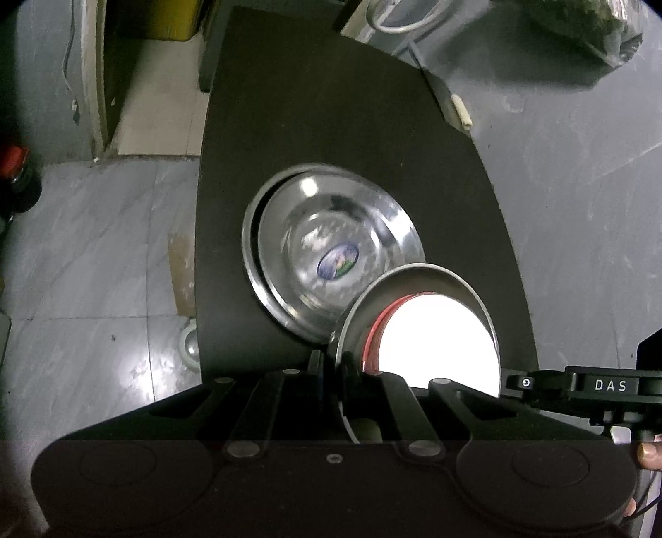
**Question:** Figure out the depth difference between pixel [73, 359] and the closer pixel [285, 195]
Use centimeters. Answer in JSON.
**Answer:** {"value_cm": 42.0}

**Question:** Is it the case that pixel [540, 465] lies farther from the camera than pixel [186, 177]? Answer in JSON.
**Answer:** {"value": false}

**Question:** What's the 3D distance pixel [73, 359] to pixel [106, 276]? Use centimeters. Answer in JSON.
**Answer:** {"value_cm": 28.8}

